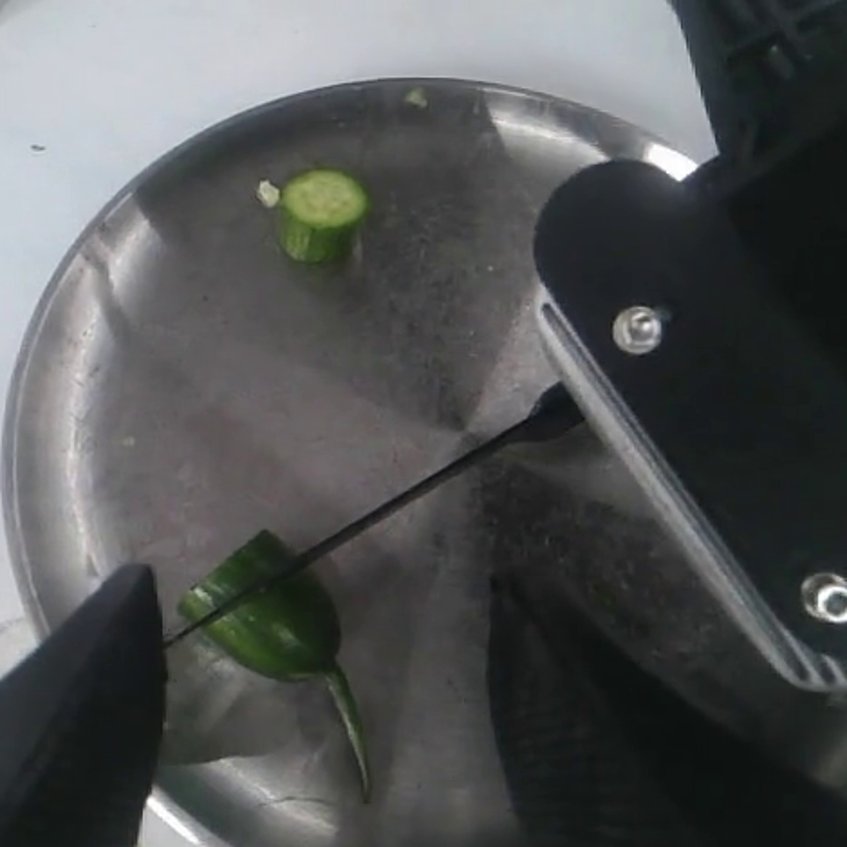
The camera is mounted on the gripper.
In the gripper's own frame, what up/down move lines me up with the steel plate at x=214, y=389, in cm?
2.1 down
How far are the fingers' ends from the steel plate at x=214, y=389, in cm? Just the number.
15.6
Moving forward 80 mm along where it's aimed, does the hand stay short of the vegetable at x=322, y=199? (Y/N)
Y.
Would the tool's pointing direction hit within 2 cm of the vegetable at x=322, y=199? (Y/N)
N.
